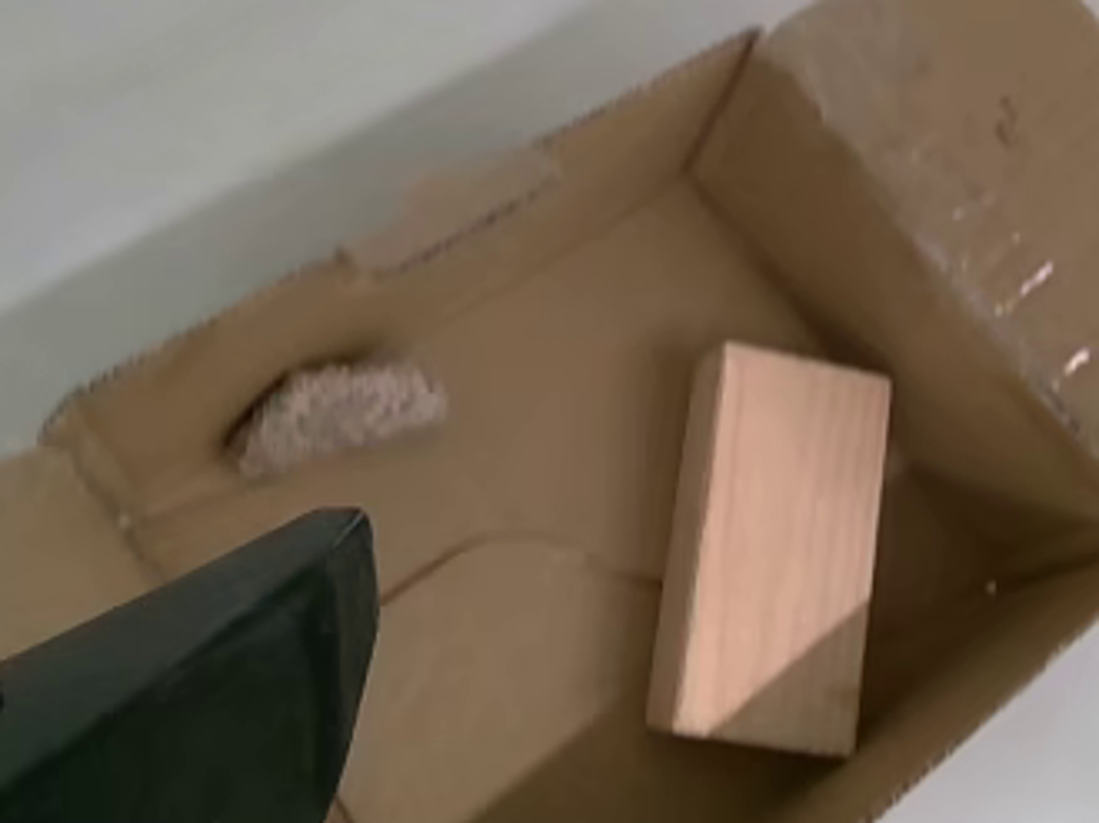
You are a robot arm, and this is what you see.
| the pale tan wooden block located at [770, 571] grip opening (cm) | 7 |
